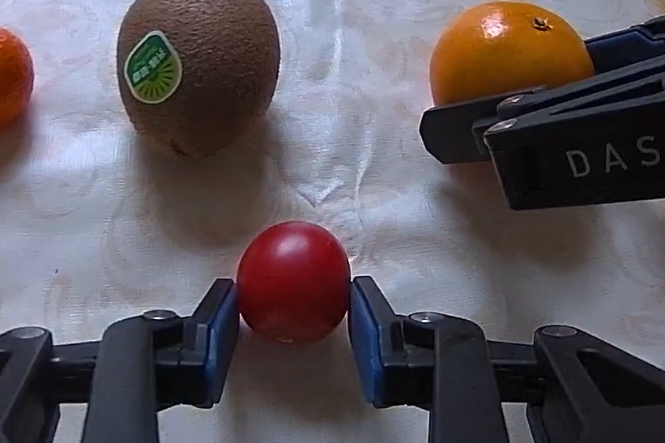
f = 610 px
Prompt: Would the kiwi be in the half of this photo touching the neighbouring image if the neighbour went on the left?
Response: yes

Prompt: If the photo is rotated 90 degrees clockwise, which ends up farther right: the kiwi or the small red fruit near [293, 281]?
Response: the kiwi

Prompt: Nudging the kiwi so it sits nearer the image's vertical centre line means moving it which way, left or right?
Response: right

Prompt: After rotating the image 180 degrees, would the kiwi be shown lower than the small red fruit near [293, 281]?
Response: yes

